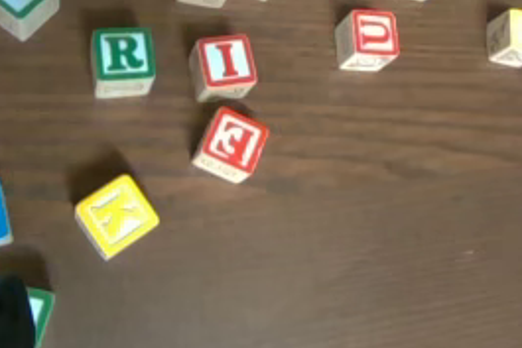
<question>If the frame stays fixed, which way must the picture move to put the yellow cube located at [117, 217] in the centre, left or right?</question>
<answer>Right</answer>
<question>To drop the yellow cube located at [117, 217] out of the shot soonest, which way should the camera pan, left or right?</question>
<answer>Right</answer>
